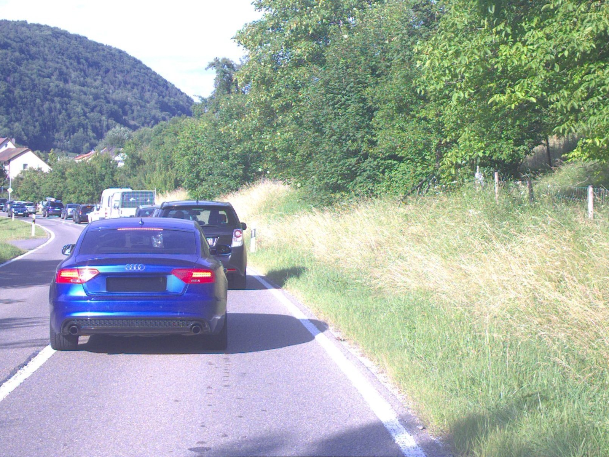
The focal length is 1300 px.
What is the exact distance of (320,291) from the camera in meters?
21.1

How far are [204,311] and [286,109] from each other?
43.8m

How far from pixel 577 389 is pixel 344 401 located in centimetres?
188

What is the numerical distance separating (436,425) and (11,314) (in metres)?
10.1

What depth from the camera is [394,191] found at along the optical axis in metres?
44.8

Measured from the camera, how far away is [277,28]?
180ft

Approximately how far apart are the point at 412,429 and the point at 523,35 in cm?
1376

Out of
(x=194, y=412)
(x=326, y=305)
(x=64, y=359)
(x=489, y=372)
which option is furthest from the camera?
(x=326, y=305)

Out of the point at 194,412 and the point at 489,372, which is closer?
the point at 194,412

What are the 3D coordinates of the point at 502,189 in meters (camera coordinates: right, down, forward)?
(5.02, -0.99, 33.04)

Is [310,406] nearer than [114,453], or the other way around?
[114,453]

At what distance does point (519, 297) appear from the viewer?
551 inches

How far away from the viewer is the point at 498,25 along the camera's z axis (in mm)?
25443

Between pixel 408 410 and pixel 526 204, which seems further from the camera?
pixel 526 204

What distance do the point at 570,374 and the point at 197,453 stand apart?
322cm

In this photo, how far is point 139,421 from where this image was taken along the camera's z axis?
9.19 m

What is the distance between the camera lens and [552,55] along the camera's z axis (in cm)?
2017

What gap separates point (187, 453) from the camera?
8.04 metres

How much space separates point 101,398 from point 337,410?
6.42 feet

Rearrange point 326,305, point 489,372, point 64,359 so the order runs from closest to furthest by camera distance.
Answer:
1. point 489,372
2. point 64,359
3. point 326,305

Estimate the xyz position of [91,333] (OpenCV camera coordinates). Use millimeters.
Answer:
(-2079, 1020, 12745)

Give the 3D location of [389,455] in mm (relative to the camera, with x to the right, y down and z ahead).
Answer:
(531, 1398, 8101)

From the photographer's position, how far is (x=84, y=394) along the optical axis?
10.6m
